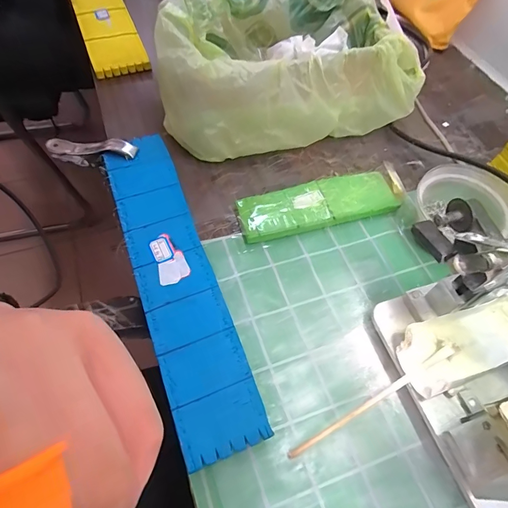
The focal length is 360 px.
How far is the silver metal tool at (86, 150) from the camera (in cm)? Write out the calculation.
Edges: (47, 150), (138, 151)
Actual size parallel to the image plane ~ 10.7 cm
Apparent size = sqrt((138 - 47)**2 + (151 - 150)**2) = 91 px
Distance from the camera = focal length * actual size / apparent size = 360 * 10.7 / 91 = 42.3 cm
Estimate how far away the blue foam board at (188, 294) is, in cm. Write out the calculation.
Edges: (134, 139), (239, 451)
Actual size parallel to the image plane ~ 31.5 cm
Apparent size = sqrt((239 - 134)**2 + (451 - 139)**2) = 329 px
Distance from the camera = focal length * actual size / apparent size = 360 * 31.5 / 329 = 34.5 cm
